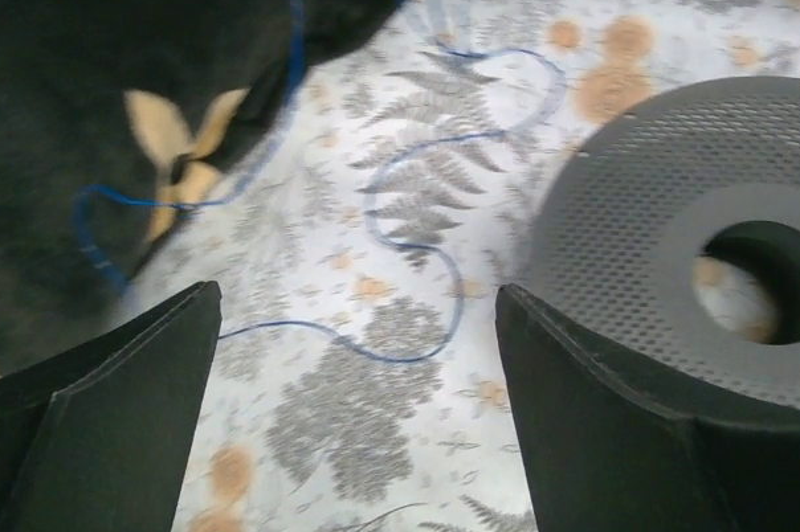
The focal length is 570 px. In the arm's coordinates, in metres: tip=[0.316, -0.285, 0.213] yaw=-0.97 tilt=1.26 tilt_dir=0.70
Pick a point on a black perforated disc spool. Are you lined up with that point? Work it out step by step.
Black perforated disc spool: pixel (775, 162)
Spot straight below the gripper: (457, 375)
Offset right in the picture ≈ 0.158 m
Offset up in the picture ≈ 0.082 m
Picture right, in the arm's axes = (cos(yaw), sin(yaw)) = (cos(-0.97), sin(-0.97)) = (0.565, -0.825)
Picture up, in the arm's axes = (-sin(yaw), cos(yaw)) = (0.825, 0.565)
Move = offset right × picture right + offset up × picture up = 0.158 × (0.565, -0.825) + 0.082 × (0.825, 0.565) = (0.157, -0.084) m
Target = tip + move = (0.316, -0.285) + (0.157, -0.084) = (0.473, -0.369) m
Length of the move = √(0.157² + (-0.084)²) = 0.178 m
Lined up (within 0.02 m)? 0.178 ≥ 0.02, so no
